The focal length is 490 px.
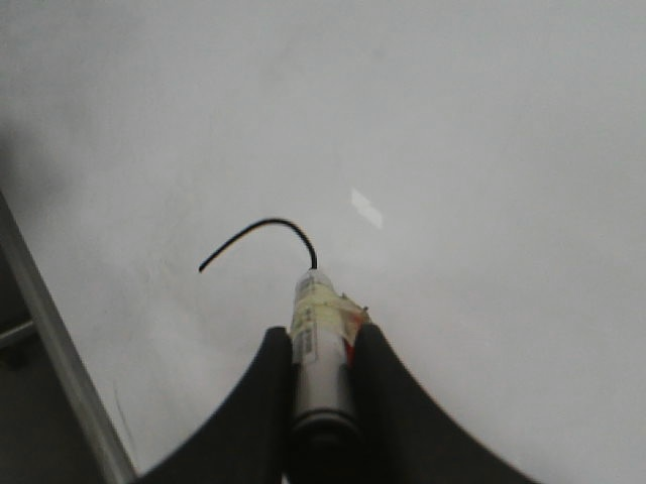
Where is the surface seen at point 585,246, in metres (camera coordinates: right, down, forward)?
(0.086, 0.005, 0.166)

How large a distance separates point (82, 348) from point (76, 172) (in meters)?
0.12

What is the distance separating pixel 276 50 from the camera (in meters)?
0.25

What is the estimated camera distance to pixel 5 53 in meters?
0.40

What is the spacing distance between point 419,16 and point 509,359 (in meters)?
0.14

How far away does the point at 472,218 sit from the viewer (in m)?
0.19

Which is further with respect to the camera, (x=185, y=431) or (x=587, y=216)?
(x=185, y=431)

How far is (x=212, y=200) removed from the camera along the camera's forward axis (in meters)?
0.26

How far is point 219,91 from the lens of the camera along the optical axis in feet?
0.88

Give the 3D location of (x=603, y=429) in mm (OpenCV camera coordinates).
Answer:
(88, 63, 159)

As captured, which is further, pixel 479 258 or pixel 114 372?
pixel 114 372

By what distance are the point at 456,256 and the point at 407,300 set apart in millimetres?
27

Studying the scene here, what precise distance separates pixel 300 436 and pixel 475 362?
0.11 m

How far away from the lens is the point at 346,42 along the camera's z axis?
0.23 m

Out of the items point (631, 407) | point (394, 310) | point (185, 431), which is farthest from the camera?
point (185, 431)

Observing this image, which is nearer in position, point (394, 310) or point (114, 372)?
point (394, 310)

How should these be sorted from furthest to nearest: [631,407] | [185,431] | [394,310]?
[185,431]
[394,310]
[631,407]

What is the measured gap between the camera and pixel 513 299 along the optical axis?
0.18m

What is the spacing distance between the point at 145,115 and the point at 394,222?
0.592 feet

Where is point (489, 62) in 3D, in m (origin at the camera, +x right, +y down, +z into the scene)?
(0.062, -0.064, 0.189)

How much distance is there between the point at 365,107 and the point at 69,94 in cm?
24.2

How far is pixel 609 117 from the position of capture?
0.17m

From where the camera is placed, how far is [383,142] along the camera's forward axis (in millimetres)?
210
